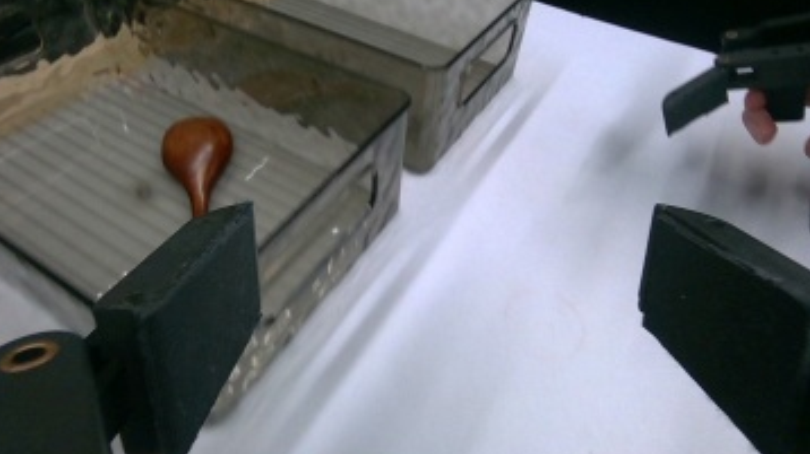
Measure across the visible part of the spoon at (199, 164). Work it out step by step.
Real size ≈ 4.0 cm
Edges: (161, 148), (223, 175)
Size in the image = √((223 - 161)² + (175 - 148)²) = 68 px
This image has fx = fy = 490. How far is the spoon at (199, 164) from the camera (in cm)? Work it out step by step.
Distance from the camera = focal length × real size / size in the image = 490 × 4.0 / 68 = 28.8 cm
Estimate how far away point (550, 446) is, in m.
0.206
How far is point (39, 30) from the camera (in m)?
0.309
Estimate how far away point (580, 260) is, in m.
0.274
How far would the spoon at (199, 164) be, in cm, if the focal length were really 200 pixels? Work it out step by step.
Distance from the camera = focal length × real size / size in the image = 200 × 4.0 / 68 = 11.8 cm
